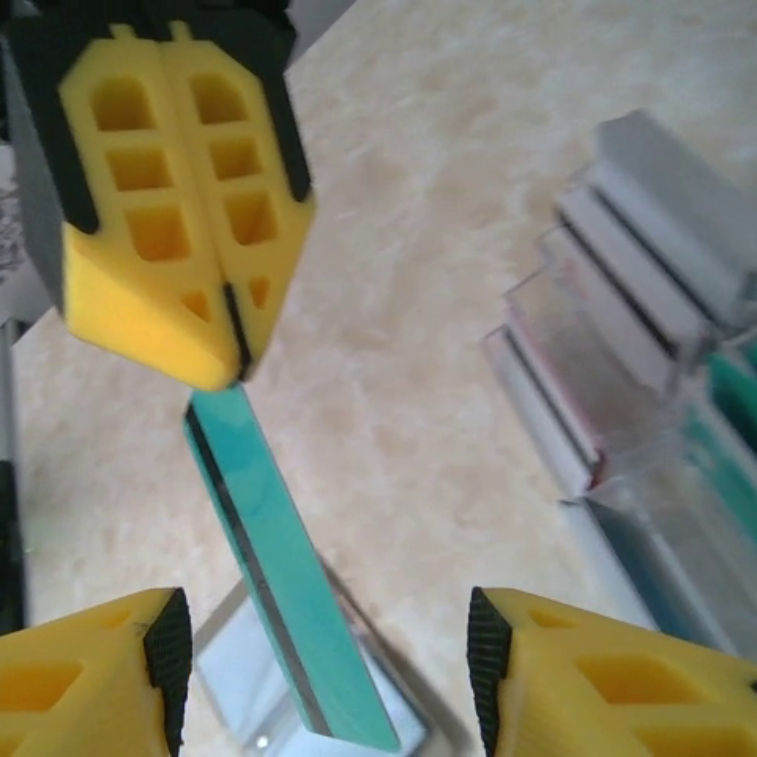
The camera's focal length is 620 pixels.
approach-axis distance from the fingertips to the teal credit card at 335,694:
1.9 centimeters
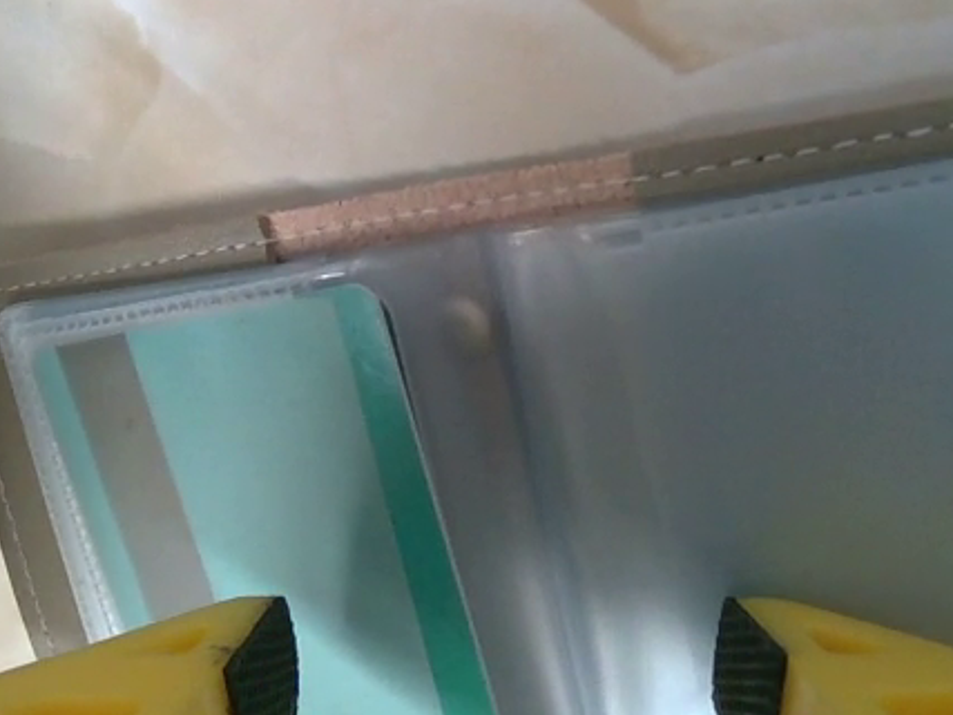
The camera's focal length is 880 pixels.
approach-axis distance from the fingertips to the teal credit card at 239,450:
2.3 centimeters
